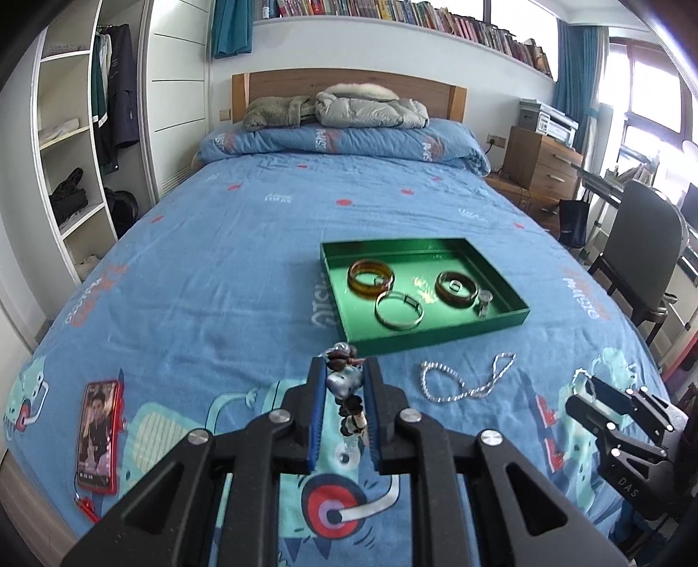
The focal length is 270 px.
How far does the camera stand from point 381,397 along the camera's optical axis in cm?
8.4

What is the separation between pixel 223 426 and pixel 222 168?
109.6cm

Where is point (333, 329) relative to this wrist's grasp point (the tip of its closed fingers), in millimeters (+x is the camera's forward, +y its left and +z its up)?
(215, 16, -12)

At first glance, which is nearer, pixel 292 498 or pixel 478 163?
pixel 292 498

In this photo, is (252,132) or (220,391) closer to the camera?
(220,391)

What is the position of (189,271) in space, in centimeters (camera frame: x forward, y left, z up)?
(42.6, 28.1, 4.0)

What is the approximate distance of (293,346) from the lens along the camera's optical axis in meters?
0.324

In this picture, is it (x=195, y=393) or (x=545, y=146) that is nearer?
(x=195, y=393)

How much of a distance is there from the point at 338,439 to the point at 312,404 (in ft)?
0.651

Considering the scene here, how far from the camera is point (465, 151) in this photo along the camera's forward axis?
3.910 feet

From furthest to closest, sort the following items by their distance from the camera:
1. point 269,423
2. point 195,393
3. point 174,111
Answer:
point 174,111 → point 195,393 → point 269,423

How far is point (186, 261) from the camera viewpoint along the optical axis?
0.452m

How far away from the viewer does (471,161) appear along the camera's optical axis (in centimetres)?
123.8

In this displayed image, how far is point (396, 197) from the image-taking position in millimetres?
749

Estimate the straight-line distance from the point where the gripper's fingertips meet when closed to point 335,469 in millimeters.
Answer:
164

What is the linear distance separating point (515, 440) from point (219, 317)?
417 millimetres

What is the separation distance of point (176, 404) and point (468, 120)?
214.6 cm

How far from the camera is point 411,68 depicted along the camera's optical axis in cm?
126.6

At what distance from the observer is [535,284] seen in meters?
0.463

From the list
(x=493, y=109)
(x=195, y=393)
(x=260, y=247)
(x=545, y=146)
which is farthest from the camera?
(x=493, y=109)

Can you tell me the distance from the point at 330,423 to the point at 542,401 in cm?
27.7

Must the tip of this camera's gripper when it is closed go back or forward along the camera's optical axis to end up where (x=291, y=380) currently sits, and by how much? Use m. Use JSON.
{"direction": "forward", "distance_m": 0.158}

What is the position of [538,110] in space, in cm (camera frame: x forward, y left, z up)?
(113.8, -131.7, 125.8)

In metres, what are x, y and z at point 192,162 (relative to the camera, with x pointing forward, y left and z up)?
(1.152, 0.828, 0.712)

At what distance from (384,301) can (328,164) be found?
2.743ft

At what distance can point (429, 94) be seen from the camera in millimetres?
1343

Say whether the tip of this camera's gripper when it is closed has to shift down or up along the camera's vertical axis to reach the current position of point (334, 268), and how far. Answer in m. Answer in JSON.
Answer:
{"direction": "up", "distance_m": 0.078}
